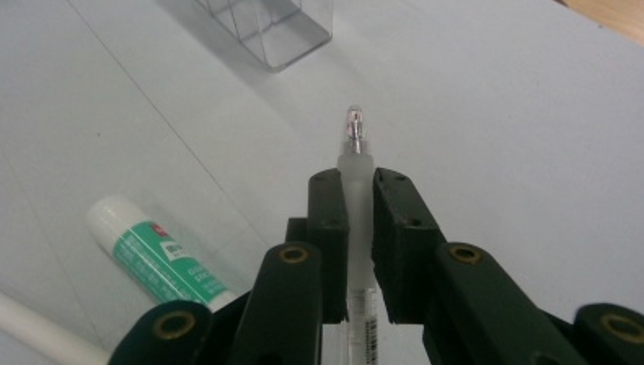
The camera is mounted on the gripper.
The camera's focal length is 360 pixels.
farther from viewpoint the translucent white pen at pixel 354,158 vs the white stick at pixel 30,329 - The white stick
farther from viewpoint the glue stick at pixel 155,256 vs the spot at pixel 207,62 - The spot at pixel 207,62
farther from viewpoint the spot at pixel 248,224 vs the spot at pixel 46,70 - The spot at pixel 46,70
farther from viewpoint the spot at pixel 211,23 vs the spot at pixel 413,303 - The spot at pixel 211,23
distance camera to the spot at pixel 150,87 - 25 centimeters
depth reading for the spot at pixel 414,95 - 24 centimeters
